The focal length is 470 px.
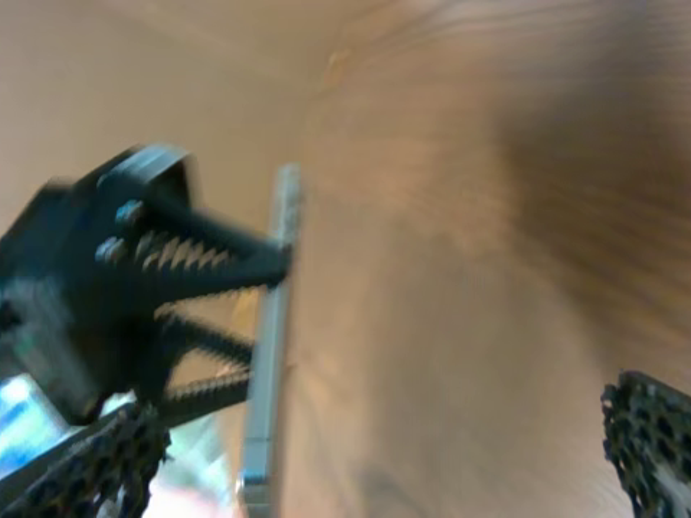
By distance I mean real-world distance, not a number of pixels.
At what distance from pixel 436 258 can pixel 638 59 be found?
20.0 centimetres

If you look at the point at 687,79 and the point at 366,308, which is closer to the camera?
the point at 687,79

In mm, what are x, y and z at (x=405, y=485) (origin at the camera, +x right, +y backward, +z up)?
(46, -357, -174)

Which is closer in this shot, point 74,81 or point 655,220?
point 655,220

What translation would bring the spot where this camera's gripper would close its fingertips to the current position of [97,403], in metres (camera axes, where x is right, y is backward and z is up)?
(-0.115, -0.119, -0.031)

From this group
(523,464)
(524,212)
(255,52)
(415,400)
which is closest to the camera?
(523,464)

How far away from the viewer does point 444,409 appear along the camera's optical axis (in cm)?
34.1

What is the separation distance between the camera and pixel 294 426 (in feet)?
1.800

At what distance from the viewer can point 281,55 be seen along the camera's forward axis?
736 mm

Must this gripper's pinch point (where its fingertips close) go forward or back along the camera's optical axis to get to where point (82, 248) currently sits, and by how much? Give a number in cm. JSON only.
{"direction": "forward", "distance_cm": 6.3}

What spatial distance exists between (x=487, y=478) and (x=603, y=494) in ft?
0.258

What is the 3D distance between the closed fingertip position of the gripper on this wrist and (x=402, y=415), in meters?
0.304

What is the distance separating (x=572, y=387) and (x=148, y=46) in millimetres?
696

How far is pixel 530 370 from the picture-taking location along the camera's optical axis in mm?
284

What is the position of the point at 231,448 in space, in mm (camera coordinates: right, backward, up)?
(-175, -727, -292)

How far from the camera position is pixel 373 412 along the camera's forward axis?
16.51 inches

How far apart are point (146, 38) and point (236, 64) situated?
0.128m

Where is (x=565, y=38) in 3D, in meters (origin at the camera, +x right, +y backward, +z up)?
(0.163, -0.335, 0.163)

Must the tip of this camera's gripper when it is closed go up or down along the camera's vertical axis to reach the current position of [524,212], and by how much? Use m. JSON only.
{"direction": "up", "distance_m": 0.067}

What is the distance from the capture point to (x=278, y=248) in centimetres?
18.6

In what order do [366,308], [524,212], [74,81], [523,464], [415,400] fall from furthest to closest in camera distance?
[74,81], [366,308], [415,400], [524,212], [523,464]

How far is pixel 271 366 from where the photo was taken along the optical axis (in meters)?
0.156

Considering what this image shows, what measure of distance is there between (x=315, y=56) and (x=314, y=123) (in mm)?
104

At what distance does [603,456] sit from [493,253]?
6.02 inches

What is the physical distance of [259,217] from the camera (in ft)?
2.645

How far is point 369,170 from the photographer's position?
0.563m

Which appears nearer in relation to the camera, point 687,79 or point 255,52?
point 687,79
